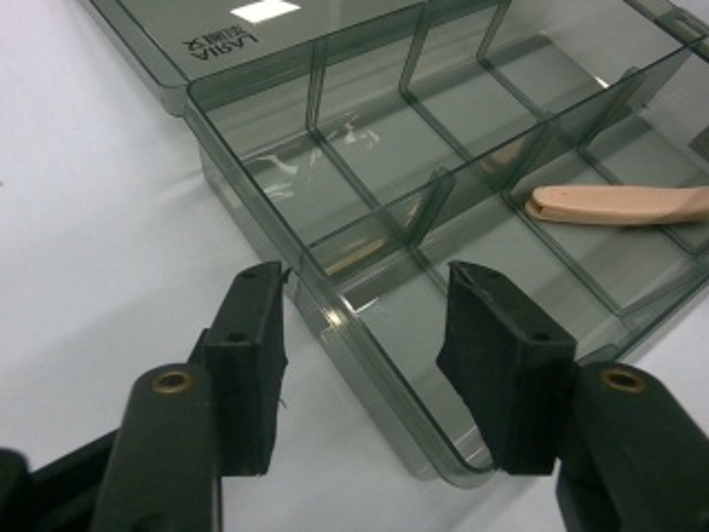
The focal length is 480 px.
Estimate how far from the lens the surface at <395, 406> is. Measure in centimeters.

11.2 cm

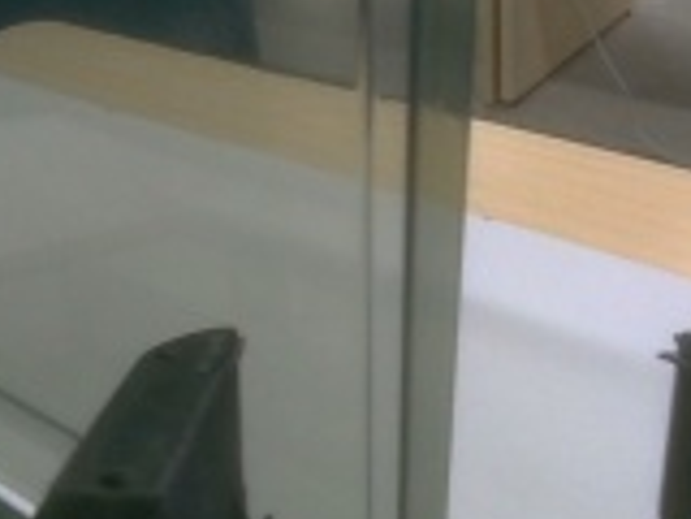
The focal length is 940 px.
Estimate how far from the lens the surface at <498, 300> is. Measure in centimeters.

29.3 cm

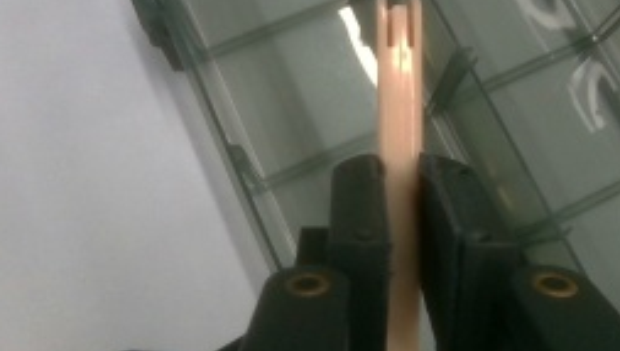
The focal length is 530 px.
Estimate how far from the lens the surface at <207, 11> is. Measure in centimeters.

18.4 cm

